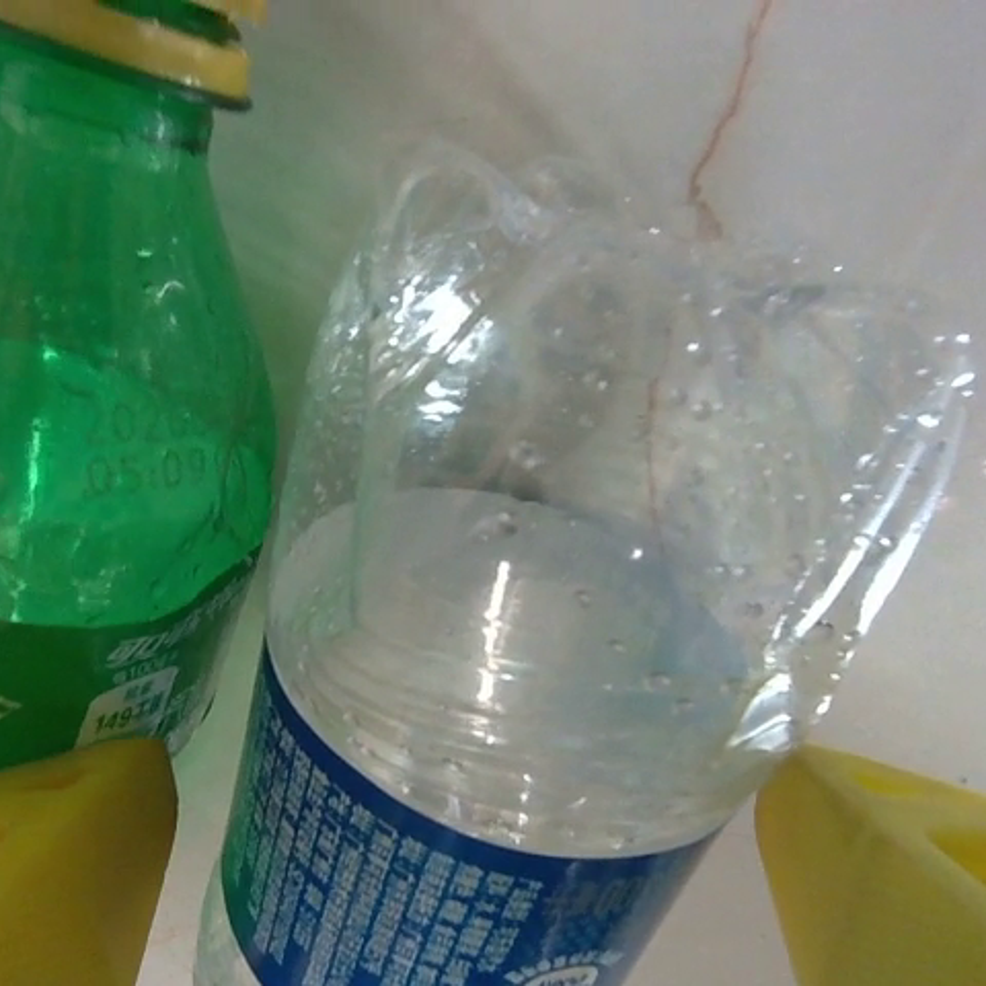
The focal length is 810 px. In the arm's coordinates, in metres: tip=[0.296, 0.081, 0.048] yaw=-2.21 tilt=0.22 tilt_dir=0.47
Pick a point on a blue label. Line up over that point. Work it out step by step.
Blue label: pixel (420, 874)
Where the gripper would land: (467, 781)
Offset right in the image ≈ 0.000 m
Offset up in the image ≈ 0.011 m, after correcting for the viewing angle (in raw pixels, the point is below the landing spot)
Image right, in the arm's axes = (cos(yaw), sin(yaw)) = (cos(-2.21), sin(-2.21)) = (-0.597, -0.803)
Image up, in the arm's axes = (-sin(yaw), cos(yaw)) = (0.803, -0.597)
Move = offset right × image right + offset up × image up = 0.000 × (-0.597, -0.803) + 0.011 × (0.803, -0.597) = (0.009, -0.007) m
Target = tip + move = (0.296, 0.081) + (0.009, -0.007) = (0.305, 0.074) m
Length of the move = √(0.009² + (-0.007)²) = 0.011 m
Lined up already (within 0.02 m)? 0.011 < 0.02, so yes
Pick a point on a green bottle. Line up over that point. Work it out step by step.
Green bottle: pixel (29, 452)
Where the gripper would land: (467, 781)
Offset right in the image ≈ -0.037 m
Offset up in the image ≈ 0.043 m
Image right, in the arm's axes = (cos(yaw), sin(yaw)) = (cos(-2.21), sin(-2.21)) = (-0.597, -0.803)
Image up, in the arm's axes = (-sin(yaw), cos(yaw)) = (0.803, -0.597)
Move = offset right × image right + offset up × image up = -0.037 × (-0.597, -0.803) + 0.043 × (0.803, -0.597) = (0.057, 0.004) m
Target = tip + move = (0.296, 0.081) + (0.057, 0.004) = (0.353, 0.085) m
Length of the move = √(0.057² + 0.004²) = 0.057 m
Lined up already (within 0.02 m)? 0.057 ≥ 0.02, so no
